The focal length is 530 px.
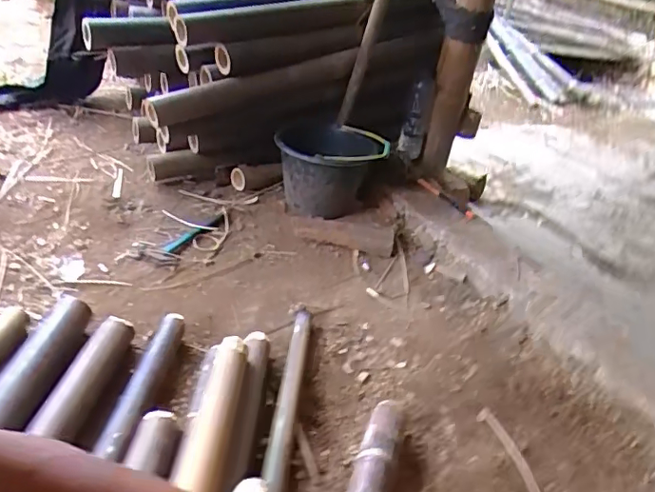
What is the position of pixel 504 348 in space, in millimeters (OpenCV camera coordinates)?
(388, 225, 1170)

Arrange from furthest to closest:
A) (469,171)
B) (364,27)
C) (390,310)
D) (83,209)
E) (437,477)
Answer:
(469,171), (364,27), (83,209), (390,310), (437,477)

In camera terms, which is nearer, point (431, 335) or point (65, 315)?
point (65, 315)

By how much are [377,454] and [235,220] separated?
764 mm

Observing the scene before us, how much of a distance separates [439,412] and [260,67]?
3.290 feet

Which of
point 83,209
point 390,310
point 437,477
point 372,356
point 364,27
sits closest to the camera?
point 437,477

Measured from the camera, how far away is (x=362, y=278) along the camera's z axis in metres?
1.300

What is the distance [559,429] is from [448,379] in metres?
0.219

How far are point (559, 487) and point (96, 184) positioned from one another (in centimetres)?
125.5

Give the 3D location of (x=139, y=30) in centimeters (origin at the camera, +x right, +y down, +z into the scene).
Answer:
(-48.7, -55.6, 136.9)

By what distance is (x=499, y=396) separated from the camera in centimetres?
105.1

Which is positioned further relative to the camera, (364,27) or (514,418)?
(364,27)

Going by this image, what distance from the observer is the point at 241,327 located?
1.112 meters

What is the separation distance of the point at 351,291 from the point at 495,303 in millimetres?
349

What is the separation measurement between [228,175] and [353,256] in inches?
16.99

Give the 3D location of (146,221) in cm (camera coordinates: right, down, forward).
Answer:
(-45.9, -6.3, 134.9)

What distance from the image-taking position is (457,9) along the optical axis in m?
1.690

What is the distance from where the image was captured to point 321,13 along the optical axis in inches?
59.78

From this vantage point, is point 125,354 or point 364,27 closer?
point 125,354

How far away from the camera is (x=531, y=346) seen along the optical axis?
1.182 meters

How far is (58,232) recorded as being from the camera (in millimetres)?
1253

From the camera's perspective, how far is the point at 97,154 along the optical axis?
5.081ft

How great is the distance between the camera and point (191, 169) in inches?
59.73
